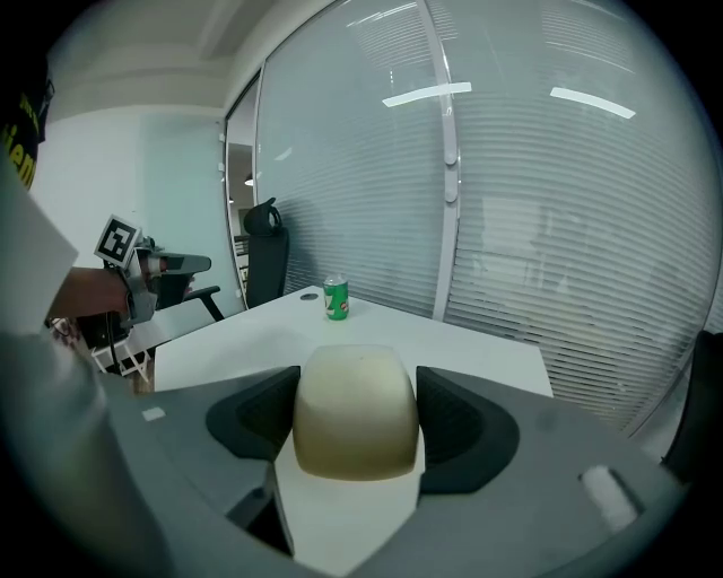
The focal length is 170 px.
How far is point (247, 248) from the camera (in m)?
0.904
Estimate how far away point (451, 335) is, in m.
0.377
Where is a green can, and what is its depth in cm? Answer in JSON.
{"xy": [334, 283], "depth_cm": 42.0}
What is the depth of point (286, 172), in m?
0.710
